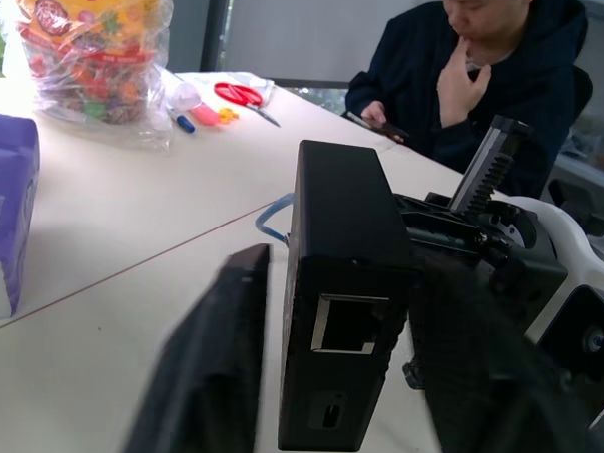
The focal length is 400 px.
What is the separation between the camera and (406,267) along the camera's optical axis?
0.08 meters

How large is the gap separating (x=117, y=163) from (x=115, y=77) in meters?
0.09

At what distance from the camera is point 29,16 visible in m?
0.33

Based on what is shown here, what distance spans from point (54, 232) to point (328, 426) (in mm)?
252

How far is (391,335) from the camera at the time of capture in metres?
0.08

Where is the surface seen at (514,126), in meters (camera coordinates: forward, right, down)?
(0.159, 0.087, -0.041)

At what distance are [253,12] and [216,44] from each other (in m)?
0.12

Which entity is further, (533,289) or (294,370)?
(533,289)

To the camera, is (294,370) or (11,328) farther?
(11,328)

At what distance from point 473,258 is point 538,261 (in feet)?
0.07

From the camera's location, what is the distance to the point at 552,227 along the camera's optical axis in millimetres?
148

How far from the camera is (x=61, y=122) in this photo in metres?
0.37

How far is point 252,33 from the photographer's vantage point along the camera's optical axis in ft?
3.06

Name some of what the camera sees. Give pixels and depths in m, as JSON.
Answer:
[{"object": "small black box", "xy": [341, 295], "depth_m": 0.079}]

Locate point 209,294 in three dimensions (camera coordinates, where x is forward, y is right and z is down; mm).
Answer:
(80, -19, 14)

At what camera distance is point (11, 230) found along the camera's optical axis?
0.583 ft

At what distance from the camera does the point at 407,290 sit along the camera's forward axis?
0.08m
